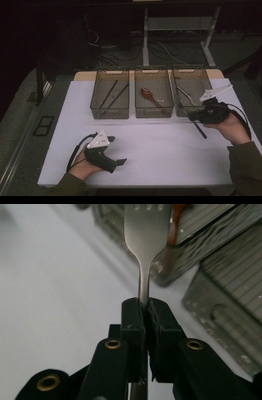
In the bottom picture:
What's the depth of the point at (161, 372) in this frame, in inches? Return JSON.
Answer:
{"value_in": 3}
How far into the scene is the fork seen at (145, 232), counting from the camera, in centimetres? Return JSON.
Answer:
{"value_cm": 9}
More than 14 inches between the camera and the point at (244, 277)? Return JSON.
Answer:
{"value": false}
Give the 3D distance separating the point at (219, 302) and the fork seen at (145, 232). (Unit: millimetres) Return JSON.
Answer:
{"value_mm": 108}
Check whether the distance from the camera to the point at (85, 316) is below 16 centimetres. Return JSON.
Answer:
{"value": false}
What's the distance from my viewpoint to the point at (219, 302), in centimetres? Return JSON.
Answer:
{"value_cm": 17}
